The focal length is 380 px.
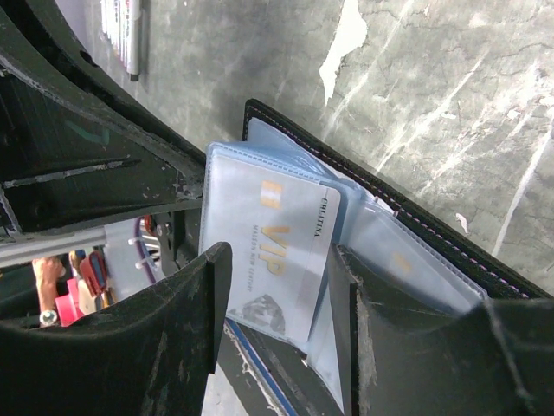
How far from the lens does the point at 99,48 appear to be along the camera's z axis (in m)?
0.472

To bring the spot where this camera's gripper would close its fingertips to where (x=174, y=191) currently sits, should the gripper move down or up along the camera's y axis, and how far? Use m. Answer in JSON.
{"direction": "up", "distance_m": 0.025}

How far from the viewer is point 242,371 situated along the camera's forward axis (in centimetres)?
25.6

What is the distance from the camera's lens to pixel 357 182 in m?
0.138

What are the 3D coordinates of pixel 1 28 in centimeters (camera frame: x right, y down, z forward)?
(-9.4, -6.1, 13.1)

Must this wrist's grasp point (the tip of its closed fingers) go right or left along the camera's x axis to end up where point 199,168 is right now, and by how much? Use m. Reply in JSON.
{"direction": "left", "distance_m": 0.034}

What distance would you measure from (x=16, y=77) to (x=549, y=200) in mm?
175

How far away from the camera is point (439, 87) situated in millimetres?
108

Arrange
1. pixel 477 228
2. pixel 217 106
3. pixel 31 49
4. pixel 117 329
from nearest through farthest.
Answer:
pixel 117 329
pixel 477 228
pixel 31 49
pixel 217 106

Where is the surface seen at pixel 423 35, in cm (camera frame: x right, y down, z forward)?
(4.4, -5.1, 10.9)

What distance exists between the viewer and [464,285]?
0.353 ft

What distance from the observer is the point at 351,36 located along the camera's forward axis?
0.433 ft

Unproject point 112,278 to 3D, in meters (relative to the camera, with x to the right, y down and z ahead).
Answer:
(-0.309, 0.133, 0.719)

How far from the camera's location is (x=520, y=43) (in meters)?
0.088

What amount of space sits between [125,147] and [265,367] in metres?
0.159

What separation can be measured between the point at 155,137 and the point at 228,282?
0.066 metres

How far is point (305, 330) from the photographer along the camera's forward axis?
17.0cm

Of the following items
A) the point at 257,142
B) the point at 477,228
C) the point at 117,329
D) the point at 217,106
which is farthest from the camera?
the point at 217,106

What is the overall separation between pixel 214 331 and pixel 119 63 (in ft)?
1.244

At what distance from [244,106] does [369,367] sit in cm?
16.1

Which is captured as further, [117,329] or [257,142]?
[257,142]

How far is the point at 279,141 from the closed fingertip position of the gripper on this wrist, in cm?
5.3

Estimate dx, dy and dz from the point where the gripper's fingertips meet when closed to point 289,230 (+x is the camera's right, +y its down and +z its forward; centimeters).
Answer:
(0.4, -0.9, 0.1)

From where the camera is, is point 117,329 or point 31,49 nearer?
point 117,329

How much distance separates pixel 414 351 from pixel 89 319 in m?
0.064

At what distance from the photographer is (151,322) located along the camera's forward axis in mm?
74

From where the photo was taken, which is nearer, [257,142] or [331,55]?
[331,55]
